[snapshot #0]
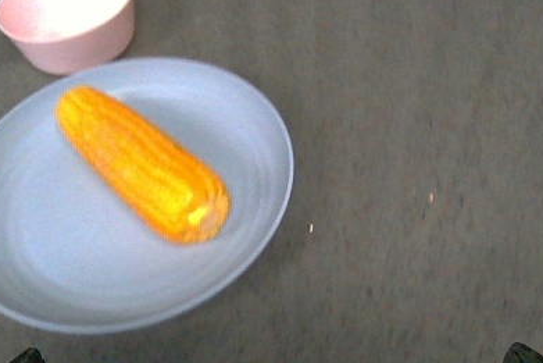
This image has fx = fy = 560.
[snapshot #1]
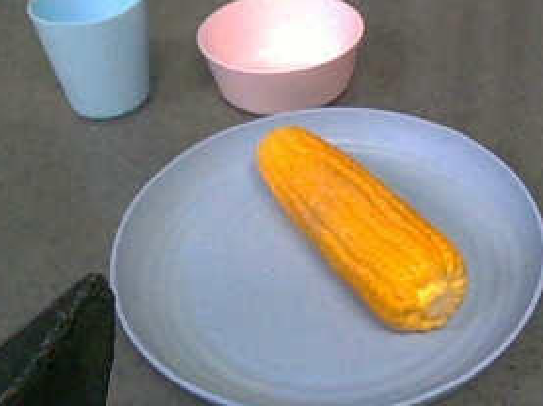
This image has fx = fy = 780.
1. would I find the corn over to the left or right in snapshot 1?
right
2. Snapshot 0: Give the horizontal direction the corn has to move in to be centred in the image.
right
